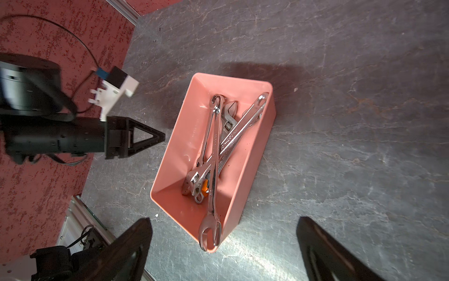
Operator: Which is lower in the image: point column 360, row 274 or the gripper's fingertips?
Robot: point column 360, row 274
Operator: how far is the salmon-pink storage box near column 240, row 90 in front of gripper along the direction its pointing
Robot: around 219 mm
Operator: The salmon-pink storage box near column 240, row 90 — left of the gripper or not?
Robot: no
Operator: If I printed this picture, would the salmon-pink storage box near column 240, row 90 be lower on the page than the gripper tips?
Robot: no
